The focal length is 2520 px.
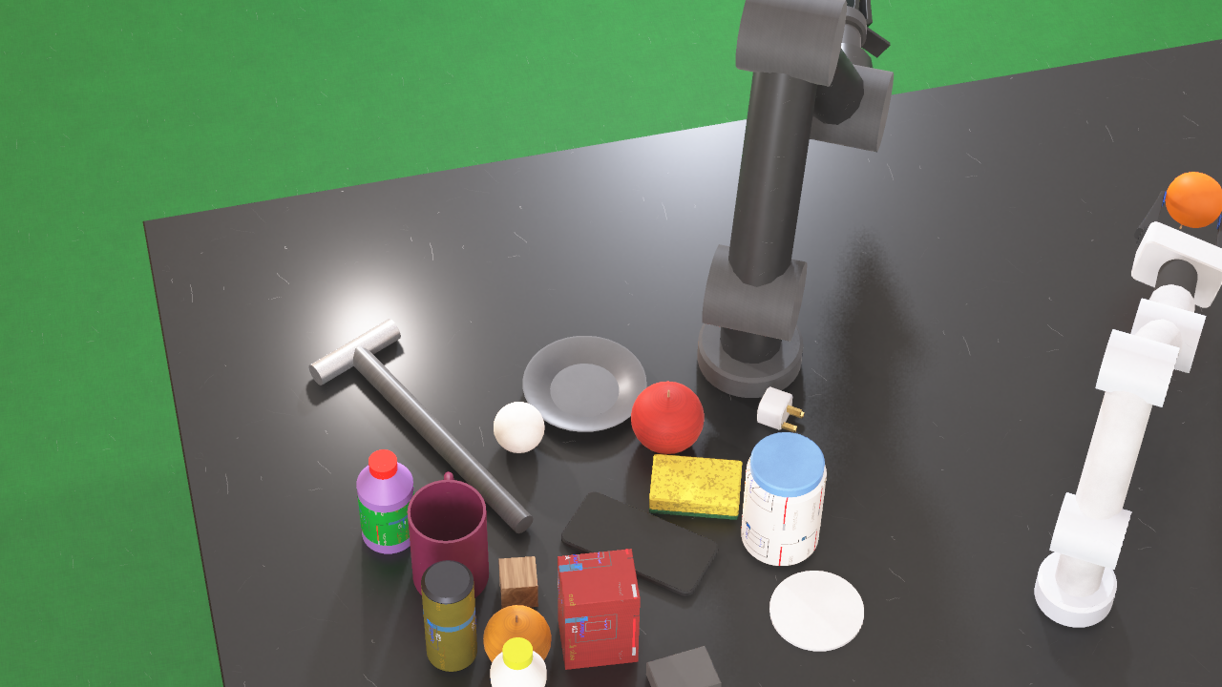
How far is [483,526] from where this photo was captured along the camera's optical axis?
261.0 cm

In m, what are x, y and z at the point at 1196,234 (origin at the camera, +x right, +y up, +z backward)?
(0.705, 0.132, -3.031)

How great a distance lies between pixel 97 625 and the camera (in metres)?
3.40

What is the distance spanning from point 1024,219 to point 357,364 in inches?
32.56

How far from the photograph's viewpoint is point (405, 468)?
2.67m

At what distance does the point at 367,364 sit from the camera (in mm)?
2855

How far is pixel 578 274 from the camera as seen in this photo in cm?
297.9

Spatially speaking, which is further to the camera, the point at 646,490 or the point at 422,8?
the point at 422,8

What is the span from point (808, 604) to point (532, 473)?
34.4 centimetres

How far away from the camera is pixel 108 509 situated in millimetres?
3520

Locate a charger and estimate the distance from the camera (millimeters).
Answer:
[777,409], 2808 millimeters

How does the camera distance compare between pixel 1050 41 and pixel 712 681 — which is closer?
pixel 712 681

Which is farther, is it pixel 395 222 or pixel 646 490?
pixel 395 222

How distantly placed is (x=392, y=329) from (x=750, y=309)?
42.3 cm

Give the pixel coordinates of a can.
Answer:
(449, 615)

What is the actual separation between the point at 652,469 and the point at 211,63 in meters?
1.62

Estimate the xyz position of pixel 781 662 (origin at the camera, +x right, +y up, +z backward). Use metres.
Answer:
(0.178, -0.334, -2.633)

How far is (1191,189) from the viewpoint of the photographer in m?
2.89

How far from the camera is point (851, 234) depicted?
9.926 ft
